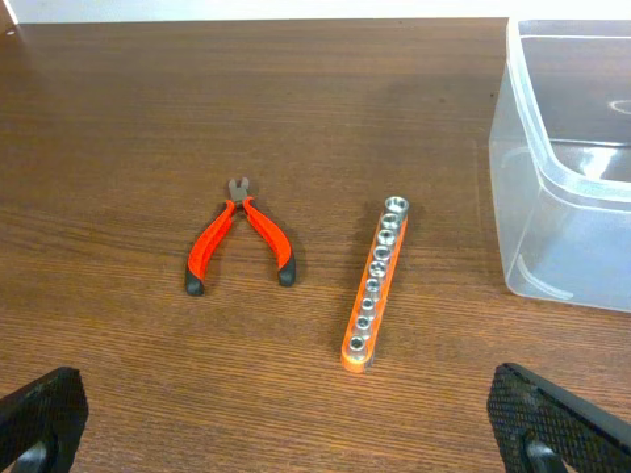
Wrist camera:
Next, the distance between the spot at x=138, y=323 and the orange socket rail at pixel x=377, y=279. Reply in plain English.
The Euclidean distance from the spot at x=138, y=323 to the orange socket rail at pixel x=377, y=279 measures 0.150 m.

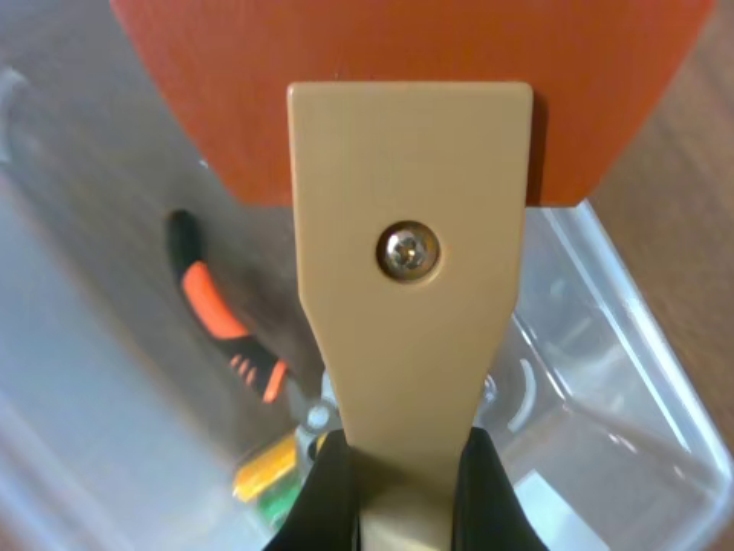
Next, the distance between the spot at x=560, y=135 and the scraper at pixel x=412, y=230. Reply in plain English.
The Euclidean distance from the spot at x=560, y=135 to the scraper at pixel x=412, y=230 measures 0.025 m.

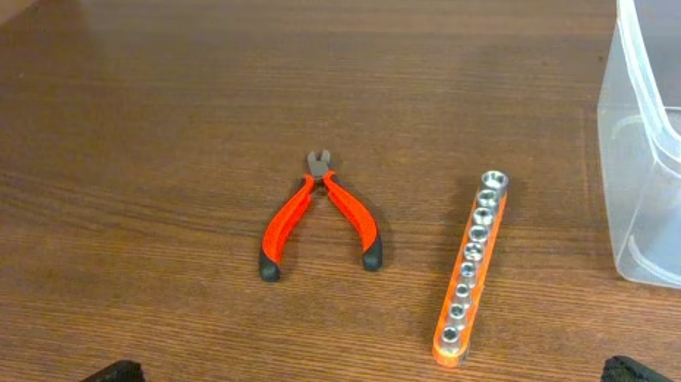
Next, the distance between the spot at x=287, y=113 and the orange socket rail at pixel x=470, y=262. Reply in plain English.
The Euclidean distance from the spot at x=287, y=113 to the orange socket rail at pixel x=470, y=262 measures 0.210 m.

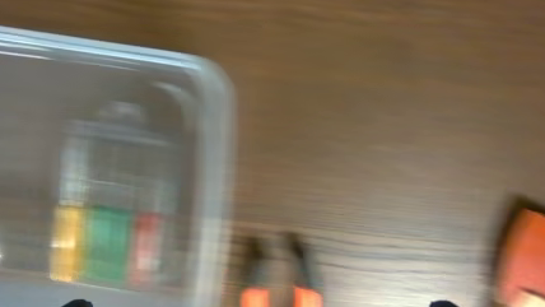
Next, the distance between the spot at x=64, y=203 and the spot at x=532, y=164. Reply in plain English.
The Euclidean distance from the spot at x=64, y=203 to the spot at x=532, y=164 measures 0.335 m.

